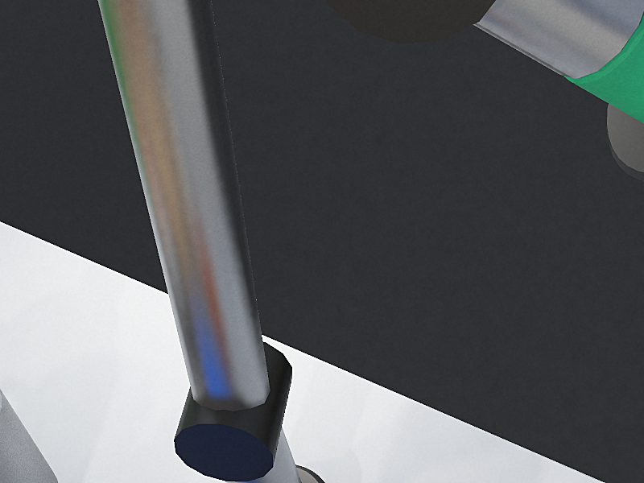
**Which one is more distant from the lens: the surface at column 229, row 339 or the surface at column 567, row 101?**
the surface at column 567, row 101

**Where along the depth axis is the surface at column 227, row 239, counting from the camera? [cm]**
43.5 cm

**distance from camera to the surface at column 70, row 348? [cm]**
79.0 cm

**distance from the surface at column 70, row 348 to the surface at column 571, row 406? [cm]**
95.4 cm

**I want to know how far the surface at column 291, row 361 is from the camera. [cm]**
73.9 cm

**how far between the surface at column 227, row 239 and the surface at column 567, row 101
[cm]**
174.3 cm

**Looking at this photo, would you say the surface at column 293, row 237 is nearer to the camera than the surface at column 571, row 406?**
nope

